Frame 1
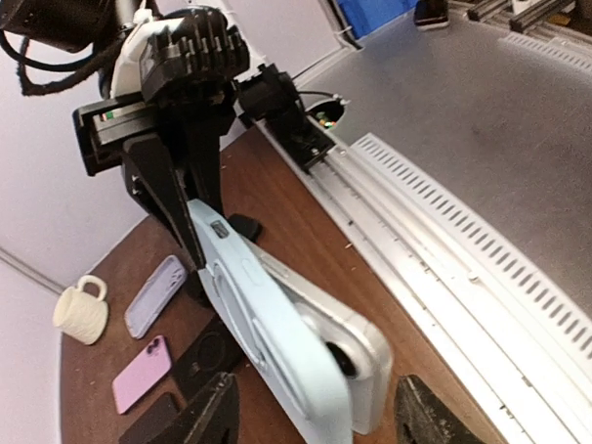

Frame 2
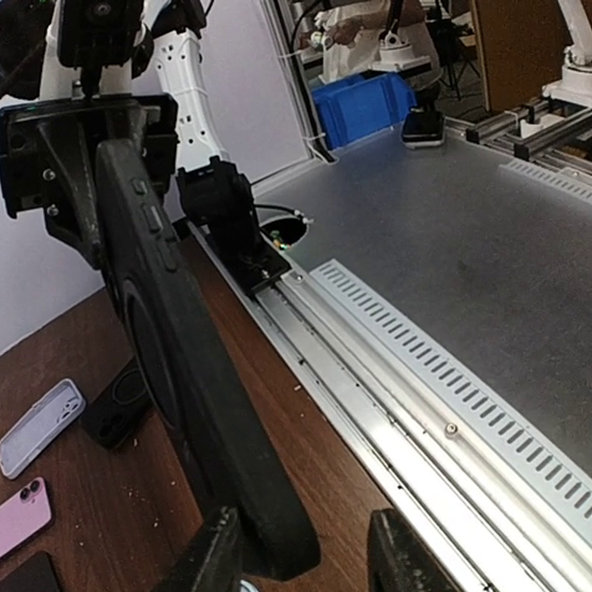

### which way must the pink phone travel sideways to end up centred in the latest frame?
Right.

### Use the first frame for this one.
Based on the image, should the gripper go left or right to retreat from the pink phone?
Right.

